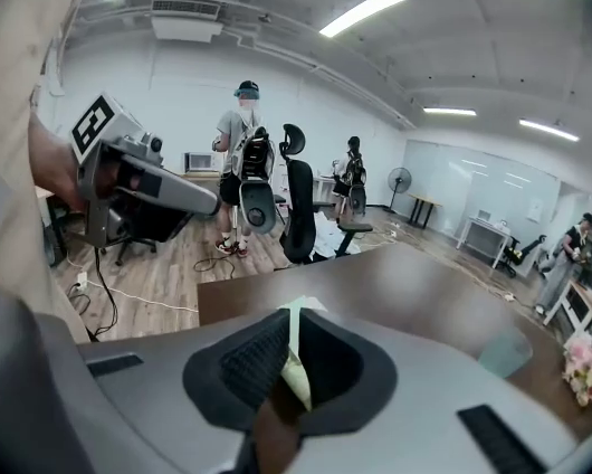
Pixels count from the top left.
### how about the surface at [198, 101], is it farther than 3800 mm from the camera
no

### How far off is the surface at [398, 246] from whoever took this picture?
About 65.6 cm from the camera.

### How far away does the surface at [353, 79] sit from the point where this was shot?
Maybe 266.1 cm.

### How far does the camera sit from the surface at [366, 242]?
The surface at [366, 242] sits about 258.1 cm away.

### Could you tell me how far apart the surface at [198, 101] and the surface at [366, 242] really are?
I'd say 353.7 cm.

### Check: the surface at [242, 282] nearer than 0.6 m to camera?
yes

